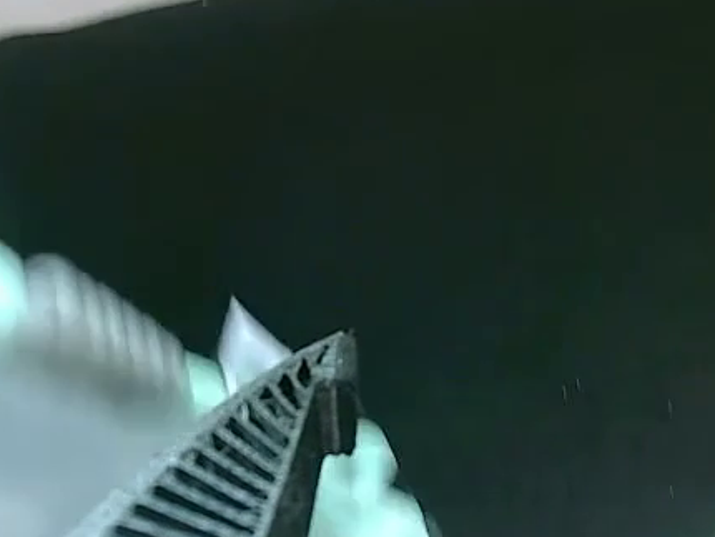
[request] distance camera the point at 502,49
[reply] 370 millimeters
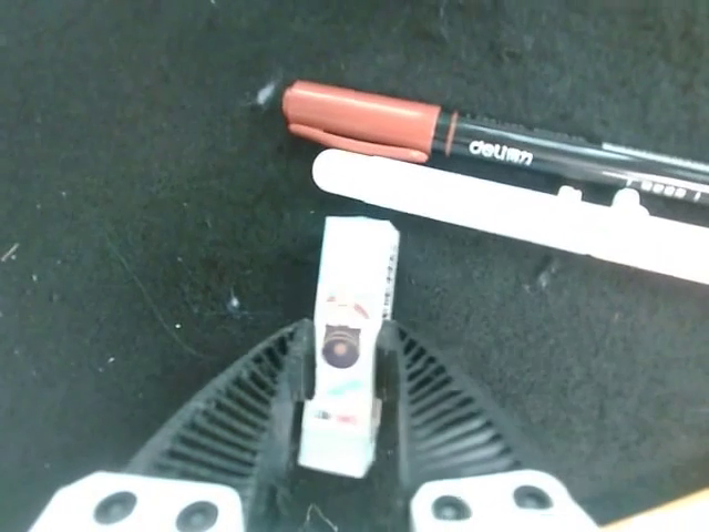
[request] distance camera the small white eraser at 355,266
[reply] 129 millimeters
